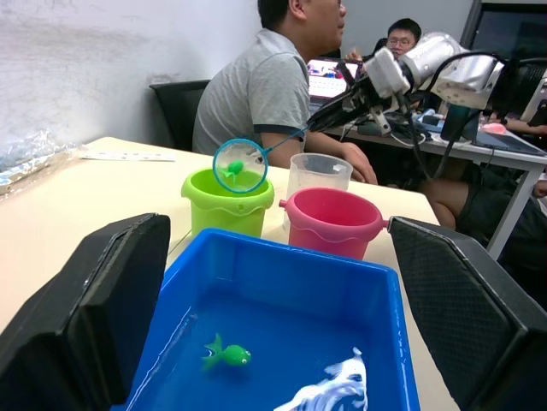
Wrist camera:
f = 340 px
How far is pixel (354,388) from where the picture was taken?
Roughly 0.274 m from the viewpoint.
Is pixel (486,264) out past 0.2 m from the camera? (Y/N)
N
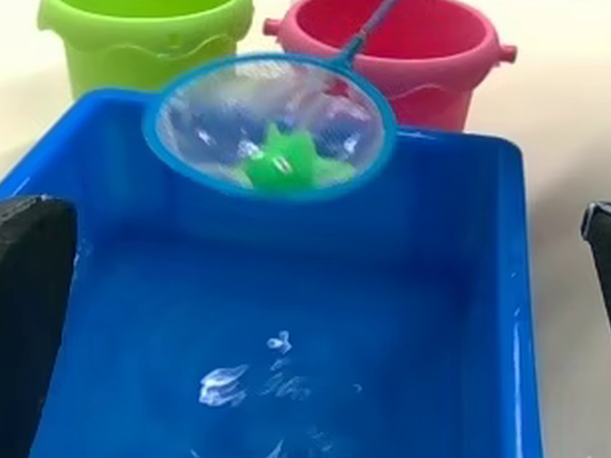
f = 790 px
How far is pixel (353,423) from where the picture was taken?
Roughly 0.296 m from the viewpoint.
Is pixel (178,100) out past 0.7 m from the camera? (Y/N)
N
